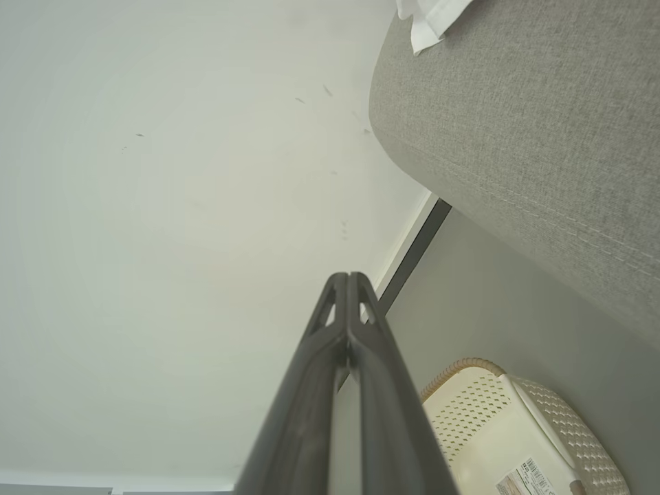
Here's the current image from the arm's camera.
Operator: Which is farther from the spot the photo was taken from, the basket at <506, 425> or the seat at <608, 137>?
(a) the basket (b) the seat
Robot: a
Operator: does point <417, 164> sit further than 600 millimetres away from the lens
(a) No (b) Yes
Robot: a
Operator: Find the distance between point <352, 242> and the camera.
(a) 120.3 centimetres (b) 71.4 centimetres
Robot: b
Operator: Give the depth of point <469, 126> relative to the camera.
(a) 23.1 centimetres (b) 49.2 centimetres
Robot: a
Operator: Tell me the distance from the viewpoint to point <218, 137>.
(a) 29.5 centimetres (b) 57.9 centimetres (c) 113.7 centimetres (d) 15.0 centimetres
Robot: b
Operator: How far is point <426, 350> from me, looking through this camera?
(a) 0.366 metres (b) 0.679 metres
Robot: b
